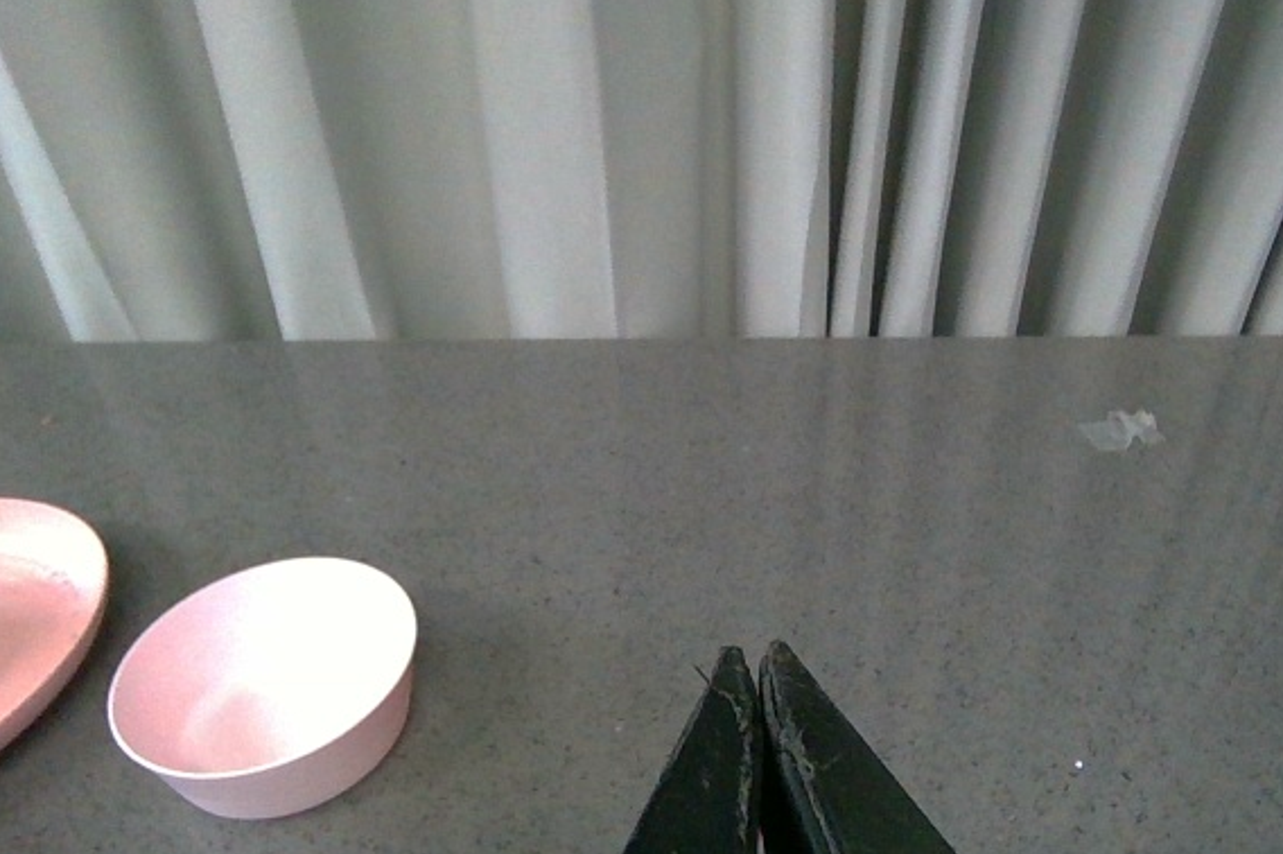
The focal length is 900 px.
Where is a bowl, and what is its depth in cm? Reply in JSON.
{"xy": [263, 694], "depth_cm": 39.3}
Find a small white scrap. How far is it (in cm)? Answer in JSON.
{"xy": [1112, 434], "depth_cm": 58.0}
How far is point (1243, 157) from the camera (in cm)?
62.0
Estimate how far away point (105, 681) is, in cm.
40.5
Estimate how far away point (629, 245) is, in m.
0.646
